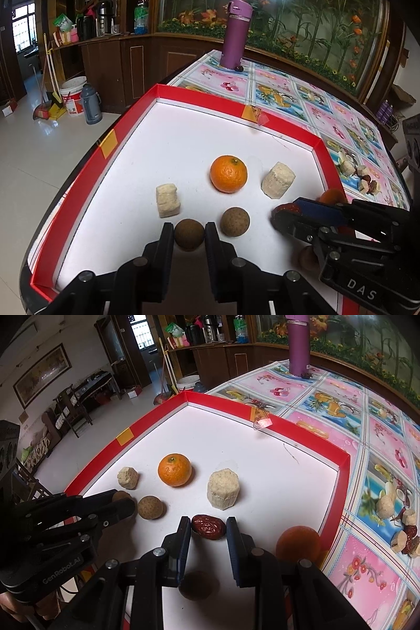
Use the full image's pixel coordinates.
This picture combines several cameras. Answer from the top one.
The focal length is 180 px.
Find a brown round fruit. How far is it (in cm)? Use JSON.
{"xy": [189, 234], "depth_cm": 11.3}
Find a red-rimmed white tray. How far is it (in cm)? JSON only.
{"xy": [178, 131], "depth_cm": 20.1}
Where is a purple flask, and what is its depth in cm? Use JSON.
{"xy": [236, 34], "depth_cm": 34.4}
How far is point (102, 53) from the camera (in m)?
1.006
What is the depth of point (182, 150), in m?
0.184
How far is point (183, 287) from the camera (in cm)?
10.9
